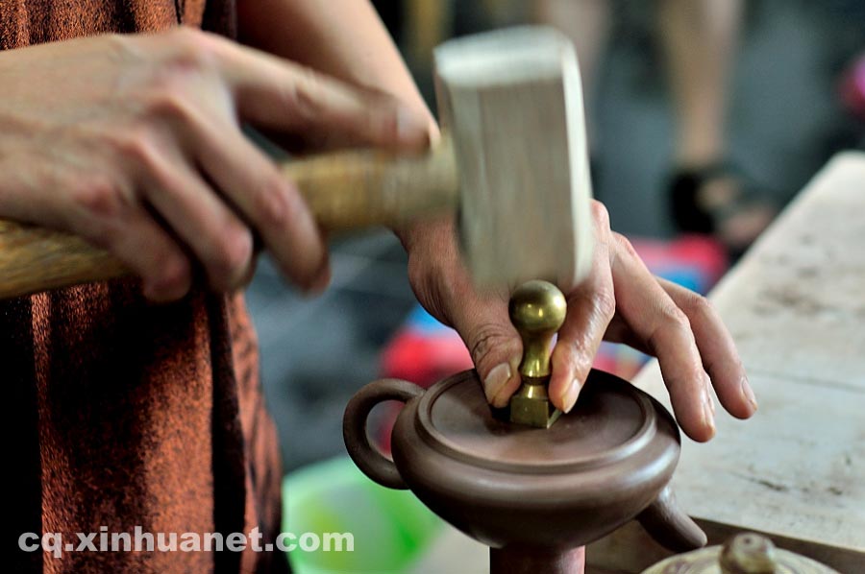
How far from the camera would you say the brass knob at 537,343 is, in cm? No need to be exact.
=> 68
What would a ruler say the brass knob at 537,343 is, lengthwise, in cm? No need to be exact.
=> 6
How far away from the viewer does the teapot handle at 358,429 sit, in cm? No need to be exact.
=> 74
